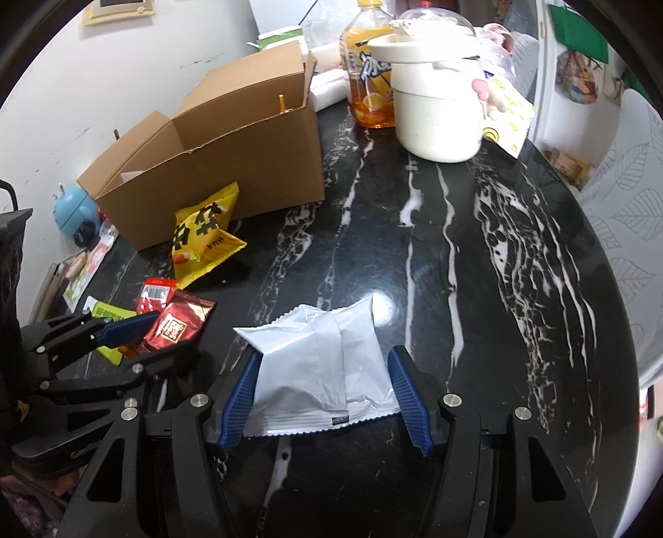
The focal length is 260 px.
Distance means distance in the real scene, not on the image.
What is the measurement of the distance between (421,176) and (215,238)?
19.1cm

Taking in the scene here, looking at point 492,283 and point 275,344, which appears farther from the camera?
point 492,283

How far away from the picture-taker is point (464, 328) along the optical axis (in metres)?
0.132

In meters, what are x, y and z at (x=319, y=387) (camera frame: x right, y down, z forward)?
(-0.003, 0.043, 0.100)

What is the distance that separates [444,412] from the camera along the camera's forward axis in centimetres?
6.9

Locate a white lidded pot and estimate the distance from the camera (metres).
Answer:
(439, 112), 0.172 metres

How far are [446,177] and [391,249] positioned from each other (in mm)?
112

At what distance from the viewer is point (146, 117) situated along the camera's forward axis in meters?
0.258

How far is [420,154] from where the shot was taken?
0.739 feet

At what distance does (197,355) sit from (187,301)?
44 mm

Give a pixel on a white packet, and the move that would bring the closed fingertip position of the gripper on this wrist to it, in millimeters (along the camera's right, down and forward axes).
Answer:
[319, 360], offset (-4, -5, -29)

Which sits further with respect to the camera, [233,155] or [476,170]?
[476,170]

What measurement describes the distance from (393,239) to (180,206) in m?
0.187

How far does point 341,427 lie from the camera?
0.378 ft

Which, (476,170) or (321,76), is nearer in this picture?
(476,170)

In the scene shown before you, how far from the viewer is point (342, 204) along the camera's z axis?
21.1 cm

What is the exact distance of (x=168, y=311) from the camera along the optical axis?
0.162 metres

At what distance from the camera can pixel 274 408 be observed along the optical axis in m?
0.101

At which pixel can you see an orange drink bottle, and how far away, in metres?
(369, 83), 0.237 metres

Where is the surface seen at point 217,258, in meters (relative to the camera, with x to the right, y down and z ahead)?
(-0.082, -0.018, 0.179)
